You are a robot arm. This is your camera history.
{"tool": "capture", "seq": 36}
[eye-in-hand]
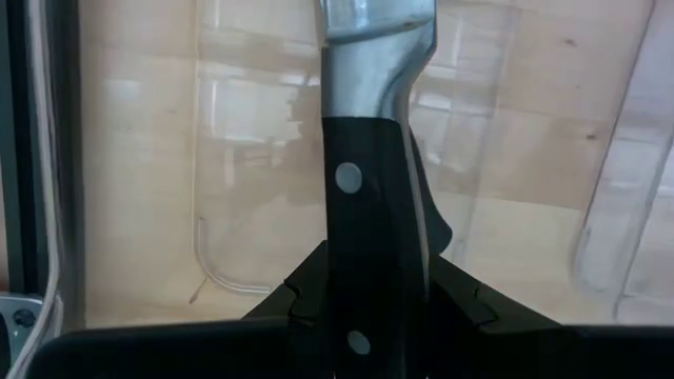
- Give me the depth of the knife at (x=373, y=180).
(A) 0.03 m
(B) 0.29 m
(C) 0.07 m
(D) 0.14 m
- (C) 0.07 m
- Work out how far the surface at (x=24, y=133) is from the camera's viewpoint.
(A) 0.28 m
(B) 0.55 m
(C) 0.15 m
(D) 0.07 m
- (C) 0.15 m
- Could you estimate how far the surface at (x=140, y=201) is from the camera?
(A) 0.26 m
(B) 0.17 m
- (B) 0.17 m
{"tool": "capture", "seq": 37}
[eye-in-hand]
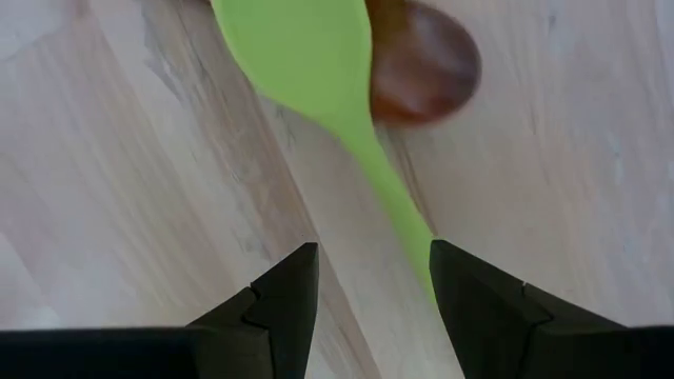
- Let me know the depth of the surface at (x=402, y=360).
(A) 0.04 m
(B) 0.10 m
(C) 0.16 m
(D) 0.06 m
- (C) 0.16 m
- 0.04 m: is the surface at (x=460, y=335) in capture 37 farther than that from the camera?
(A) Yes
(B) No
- (A) Yes
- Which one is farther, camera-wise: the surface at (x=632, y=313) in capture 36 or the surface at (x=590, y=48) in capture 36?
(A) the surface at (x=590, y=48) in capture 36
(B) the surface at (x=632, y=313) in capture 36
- (B) the surface at (x=632, y=313) in capture 36
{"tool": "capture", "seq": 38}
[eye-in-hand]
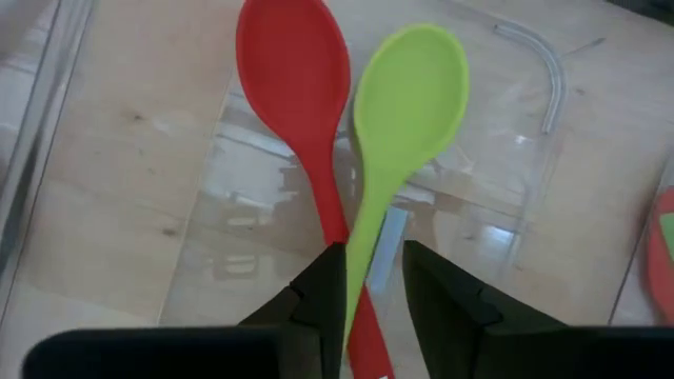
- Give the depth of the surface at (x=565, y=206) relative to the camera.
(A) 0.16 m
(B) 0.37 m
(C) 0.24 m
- (A) 0.16 m
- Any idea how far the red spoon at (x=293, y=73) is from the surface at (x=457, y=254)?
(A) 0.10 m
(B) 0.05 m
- (A) 0.10 m
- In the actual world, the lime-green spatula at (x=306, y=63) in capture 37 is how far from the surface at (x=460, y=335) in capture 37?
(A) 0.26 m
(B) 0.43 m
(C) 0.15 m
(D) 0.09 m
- (D) 0.09 m
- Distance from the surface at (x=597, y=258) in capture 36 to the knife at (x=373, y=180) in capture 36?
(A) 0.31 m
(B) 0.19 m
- (B) 0.19 m
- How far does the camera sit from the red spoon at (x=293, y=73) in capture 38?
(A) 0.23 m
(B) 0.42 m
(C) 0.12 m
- (C) 0.12 m
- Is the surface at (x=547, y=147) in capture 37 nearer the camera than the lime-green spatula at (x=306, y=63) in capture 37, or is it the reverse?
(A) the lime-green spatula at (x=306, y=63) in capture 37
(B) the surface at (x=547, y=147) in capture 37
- (A) the lime-green spatula at (x=306, y=63) in capture 37
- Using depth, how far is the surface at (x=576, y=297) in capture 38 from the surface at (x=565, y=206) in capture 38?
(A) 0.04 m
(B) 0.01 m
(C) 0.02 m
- (A) 0.04 m
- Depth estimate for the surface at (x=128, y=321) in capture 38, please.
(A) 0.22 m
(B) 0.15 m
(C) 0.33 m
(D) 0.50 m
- (B) 0.15 m
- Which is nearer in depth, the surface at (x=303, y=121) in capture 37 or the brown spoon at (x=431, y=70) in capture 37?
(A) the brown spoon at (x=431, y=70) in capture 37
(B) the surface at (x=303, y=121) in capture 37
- (A) the brown spoon at (x=431, y=70) in capture 37
